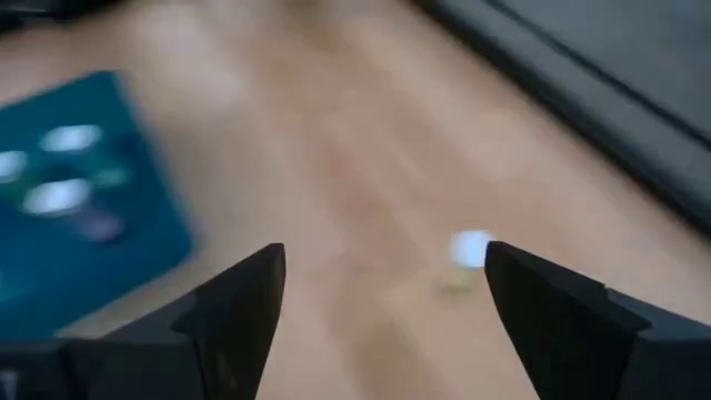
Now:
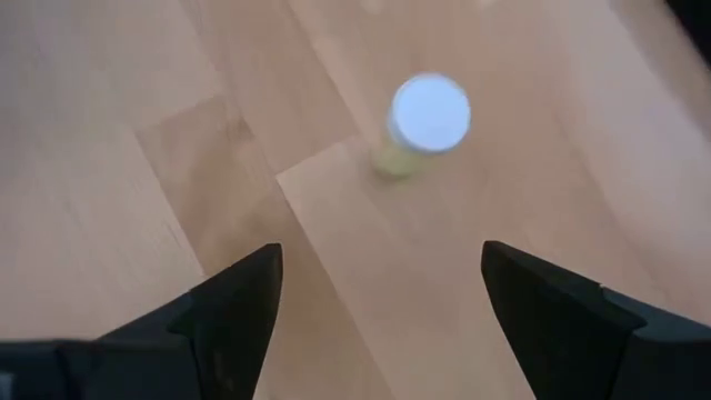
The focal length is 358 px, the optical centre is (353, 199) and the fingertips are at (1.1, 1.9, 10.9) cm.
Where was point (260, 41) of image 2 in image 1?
[365, 217]
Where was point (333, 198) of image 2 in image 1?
[419, 308]
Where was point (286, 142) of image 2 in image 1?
[386, 275]
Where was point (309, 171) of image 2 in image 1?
[402, 292]
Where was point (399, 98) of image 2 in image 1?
[453, 240]
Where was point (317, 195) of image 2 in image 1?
[408, 306]
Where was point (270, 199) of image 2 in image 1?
[381, 311]
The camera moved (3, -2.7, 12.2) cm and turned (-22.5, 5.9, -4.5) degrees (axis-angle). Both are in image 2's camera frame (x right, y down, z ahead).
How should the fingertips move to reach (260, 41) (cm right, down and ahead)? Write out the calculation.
Same point in image 1: (365, 217)
Lens distortion: small
With the camera's turn undone = (365, 217) rotated by (22.5, -5.9, 4.5) degrees = (332, 71)
Parallax in x = 332 - 260 = 72 px
Pixels from centre = 332 - 353 = -21 px
Depth = (focal length × move right - pixels from centre × move ahead) / parallax = (358 × 3 - (-21) × 12.2) / 72 = (1074 - (-256.2)) / 72 = 1330.2 / 72 = 18.5 cm
Right of the camera = (x - centre x) × depth / focal length = (260 - 353) × 18.5 / 358 = -4.8 cm
Down from the camera = (y - centre y) × depth / focal length = (41 - 199) × 18.5 / 358 = -8.2 cm
From the fingertips = (right, down, depth) - fingertips = (-4.8, -8.2, 18.5) - (1.1, 1.9, 10.9) = (-5.9, -10.1, 7.6) cm
Between the fingers? no
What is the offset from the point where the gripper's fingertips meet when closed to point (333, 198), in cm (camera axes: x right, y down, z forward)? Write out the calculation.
Same point in image 1: (419, 308)
Lens distortion: small
With the camera's turn undone = (419, 308) rotated by (22.5, -5.9, 4.5) degrees = (376, 167)
Parallax in x = 376 - 333 = 43 px
Pixels from centre = 376 - 353 = 23 px
Depth = (focal length × move right - pixels from centre × move ahead) / parallax = (358 × 3 - 23 × 12.2) / 43 = (1074 - 280.6) / 43 = 793.4 / 43 = 18.5 cm
Right of the camera = (x - centre x) × depth / focal length = (333 - 353) × 18.5 / 358 = -1.0 cm
Down from the camera = (y - centre y) × depth / focal length = (198 - 199) × 18.5 / 358 = -0.1 cm
From the fingertips = (right, down, depth) - fingertips = (-1.0, -0.1, 18.5) - (1.1, 1.9, 10.9) = (-2.1, -2.0, 7.6) cm
Between the fingers? no
